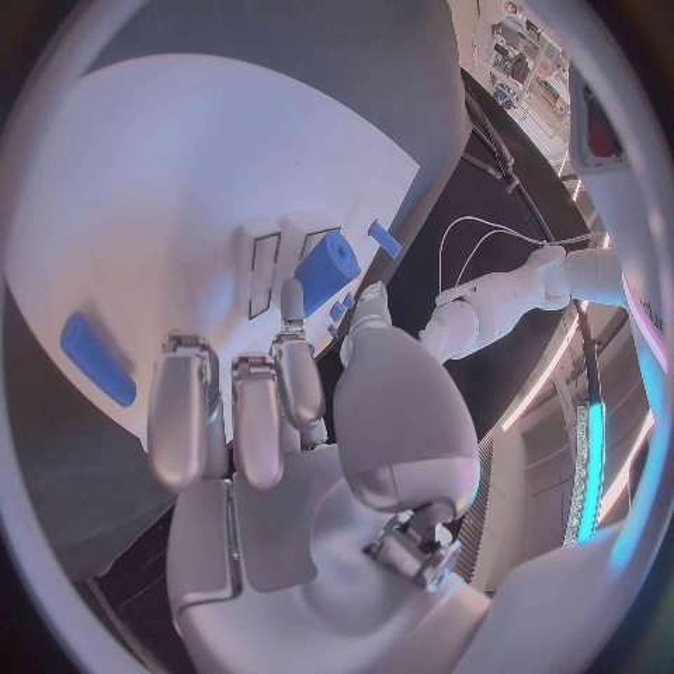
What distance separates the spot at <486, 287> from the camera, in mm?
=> roughly 272 mm
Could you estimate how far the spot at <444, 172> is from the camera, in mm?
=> roughly 359 mm
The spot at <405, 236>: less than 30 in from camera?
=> yes
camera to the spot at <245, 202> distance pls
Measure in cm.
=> roughly 8.1 cm
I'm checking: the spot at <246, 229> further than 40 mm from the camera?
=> yes
